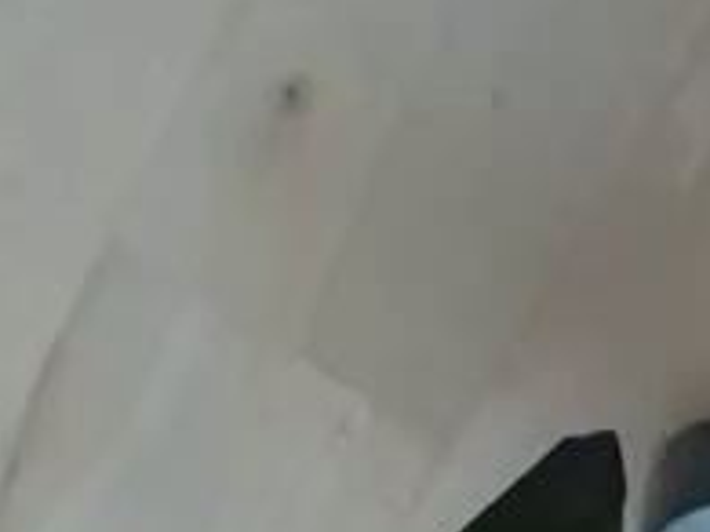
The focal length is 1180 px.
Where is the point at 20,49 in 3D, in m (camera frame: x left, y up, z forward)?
(0.036, 0.024, 0.143)

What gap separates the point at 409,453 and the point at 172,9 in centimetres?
5.7

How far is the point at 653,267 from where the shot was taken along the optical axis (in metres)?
0.128

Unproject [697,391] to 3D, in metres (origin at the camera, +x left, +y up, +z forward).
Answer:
(-0.039, -0.014, 0.129)

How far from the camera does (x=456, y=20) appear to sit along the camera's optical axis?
128 mm

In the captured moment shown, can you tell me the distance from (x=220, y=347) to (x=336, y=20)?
41mm

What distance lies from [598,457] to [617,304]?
3.7 cm

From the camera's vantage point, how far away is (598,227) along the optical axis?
0.422 ft

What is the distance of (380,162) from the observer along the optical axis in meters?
0.134

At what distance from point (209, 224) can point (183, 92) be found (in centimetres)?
1.5

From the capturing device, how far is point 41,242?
0.149 meters

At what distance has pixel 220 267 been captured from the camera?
0.469 ft

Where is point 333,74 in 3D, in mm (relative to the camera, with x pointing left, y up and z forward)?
(2, 21, 133)

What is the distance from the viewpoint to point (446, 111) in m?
0.130

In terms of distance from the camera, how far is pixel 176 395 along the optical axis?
0.148 m

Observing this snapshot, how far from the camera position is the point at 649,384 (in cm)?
13.1
